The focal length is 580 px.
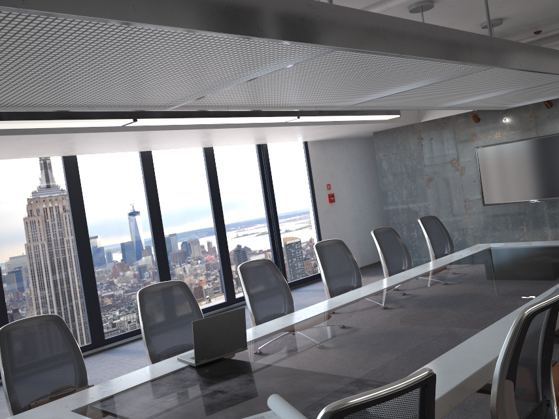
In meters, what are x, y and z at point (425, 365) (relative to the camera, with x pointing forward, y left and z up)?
(2.89, -0.73, -0.77)

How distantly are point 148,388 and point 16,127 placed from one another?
2.23 m

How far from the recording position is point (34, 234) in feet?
23.3

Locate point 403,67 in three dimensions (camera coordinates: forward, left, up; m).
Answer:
(3.34, -0.71, 0.82)

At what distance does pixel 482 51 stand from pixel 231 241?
6.26 metres

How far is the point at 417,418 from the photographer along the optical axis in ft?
5.70

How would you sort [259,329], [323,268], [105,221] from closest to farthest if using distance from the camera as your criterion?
[259,329] < [323,268] < [105,221]

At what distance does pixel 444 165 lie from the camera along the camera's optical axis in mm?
9750

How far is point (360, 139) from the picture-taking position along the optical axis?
11.8m

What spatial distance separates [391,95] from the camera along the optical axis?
14.0 feet

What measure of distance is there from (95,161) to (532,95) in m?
5.39

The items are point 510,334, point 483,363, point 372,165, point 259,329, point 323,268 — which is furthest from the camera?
point 372,165

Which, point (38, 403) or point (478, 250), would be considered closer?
point (38, 403)

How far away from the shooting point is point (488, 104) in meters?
6.33

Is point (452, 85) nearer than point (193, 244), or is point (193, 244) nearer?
point (452, 85)

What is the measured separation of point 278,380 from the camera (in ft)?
9.83

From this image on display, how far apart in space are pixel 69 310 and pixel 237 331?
446 cm

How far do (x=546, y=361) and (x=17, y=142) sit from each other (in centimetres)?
494

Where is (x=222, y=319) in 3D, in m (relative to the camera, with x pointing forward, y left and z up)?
(3.52, 0.34, -0.67)

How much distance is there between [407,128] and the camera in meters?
10.1

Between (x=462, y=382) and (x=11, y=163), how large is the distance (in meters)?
6.10

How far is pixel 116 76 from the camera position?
256 cm
